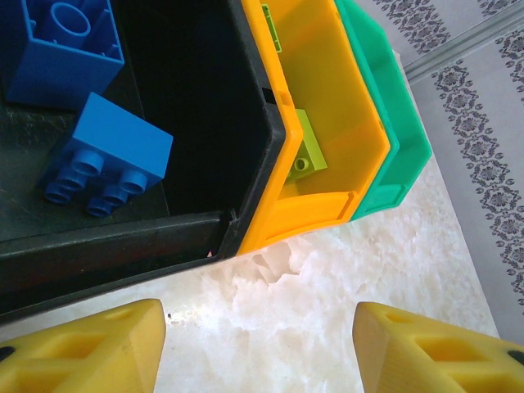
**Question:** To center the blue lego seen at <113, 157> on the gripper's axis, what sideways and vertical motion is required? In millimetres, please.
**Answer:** 49 millimeters to the left, then 37 millimeters up

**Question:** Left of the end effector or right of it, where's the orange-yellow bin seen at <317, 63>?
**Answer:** right

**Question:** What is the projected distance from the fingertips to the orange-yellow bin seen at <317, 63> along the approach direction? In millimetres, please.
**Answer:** 190 millimeters

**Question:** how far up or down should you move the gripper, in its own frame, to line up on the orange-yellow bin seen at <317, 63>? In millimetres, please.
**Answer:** 58 millimeters up

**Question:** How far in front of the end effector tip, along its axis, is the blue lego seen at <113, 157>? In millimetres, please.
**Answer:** 33 millimeters

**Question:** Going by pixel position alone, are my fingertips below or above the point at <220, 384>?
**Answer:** above

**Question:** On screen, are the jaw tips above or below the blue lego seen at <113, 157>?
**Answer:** below

